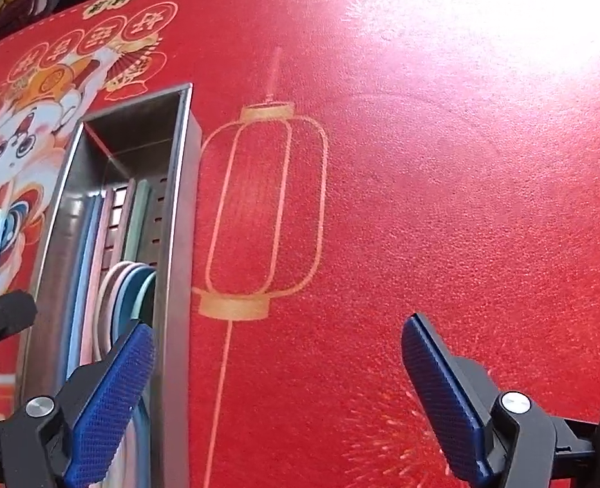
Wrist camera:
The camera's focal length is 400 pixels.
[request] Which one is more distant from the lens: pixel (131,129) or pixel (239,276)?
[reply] pixel (131,129)
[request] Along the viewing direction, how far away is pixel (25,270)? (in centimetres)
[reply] about 24.8 cm
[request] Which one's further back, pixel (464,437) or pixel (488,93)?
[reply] pixel (488,93)
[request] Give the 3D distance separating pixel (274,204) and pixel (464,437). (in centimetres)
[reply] about 18.1 cm
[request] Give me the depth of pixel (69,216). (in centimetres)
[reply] about 22.8 cm
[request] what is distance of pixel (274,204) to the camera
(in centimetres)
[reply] about 23.4 cm
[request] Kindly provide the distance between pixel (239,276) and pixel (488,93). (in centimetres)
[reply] about 21.0 cm
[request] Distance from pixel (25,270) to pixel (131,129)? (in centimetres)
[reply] about 13.5 cm
